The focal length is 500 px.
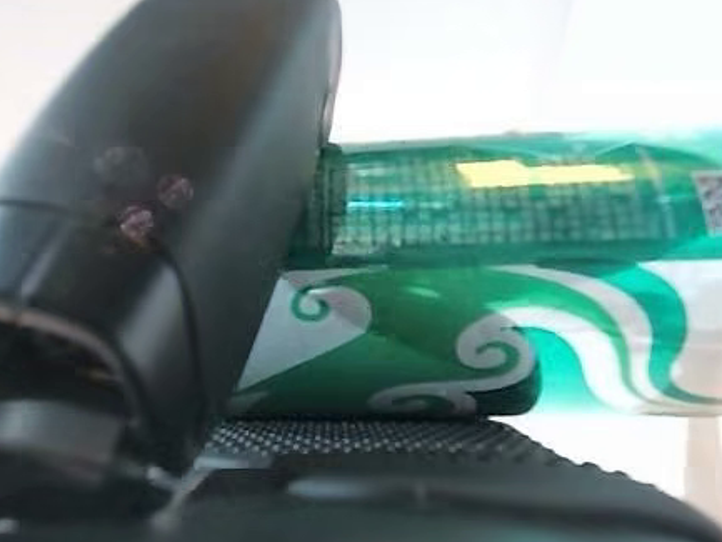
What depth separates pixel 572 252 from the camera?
0.244ft

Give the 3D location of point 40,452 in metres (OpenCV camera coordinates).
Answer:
(-0.028, 0.016, 0.042)

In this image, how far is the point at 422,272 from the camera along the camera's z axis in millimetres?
72

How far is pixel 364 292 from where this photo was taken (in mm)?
72

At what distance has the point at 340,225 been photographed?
0.234 ft

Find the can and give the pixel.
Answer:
(607, 331)

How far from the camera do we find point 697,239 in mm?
76

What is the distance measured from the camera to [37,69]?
287 millimetres

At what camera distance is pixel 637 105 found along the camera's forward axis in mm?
225

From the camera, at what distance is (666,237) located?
7.6 centimetres
